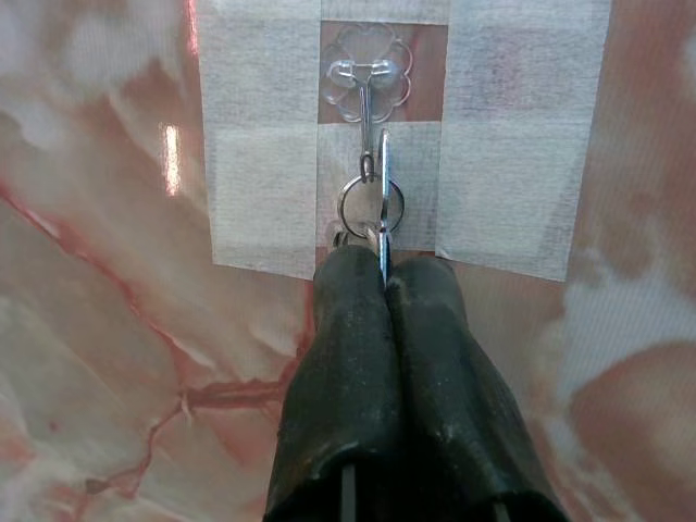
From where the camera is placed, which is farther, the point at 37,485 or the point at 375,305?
the point at 37,485

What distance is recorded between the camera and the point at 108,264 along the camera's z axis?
0.141m

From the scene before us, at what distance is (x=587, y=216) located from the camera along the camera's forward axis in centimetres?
10.4

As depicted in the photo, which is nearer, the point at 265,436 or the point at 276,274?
the point at 276,274

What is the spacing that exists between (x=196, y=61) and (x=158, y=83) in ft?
0.043

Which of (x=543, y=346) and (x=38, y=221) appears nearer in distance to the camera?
(x=543, y=346)

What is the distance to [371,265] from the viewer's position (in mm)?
101

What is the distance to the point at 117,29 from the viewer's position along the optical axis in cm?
11.2

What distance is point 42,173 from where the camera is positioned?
0.133 m

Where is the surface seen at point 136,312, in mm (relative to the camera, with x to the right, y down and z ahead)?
(-71, 18, 146)

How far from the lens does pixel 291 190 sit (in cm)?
11.5

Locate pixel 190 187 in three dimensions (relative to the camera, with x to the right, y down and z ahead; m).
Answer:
(-0.044, -0.019, 0.122)

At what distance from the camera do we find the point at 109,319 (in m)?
0.150

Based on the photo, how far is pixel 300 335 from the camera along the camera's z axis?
0.133 metres

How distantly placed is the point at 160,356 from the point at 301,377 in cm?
10.3

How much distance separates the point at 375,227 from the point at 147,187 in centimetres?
6.7

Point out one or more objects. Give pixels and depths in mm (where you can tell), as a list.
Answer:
- keys (369,206): 112 mm
- clear hook (367,88)

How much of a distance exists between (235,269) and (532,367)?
8.8cm
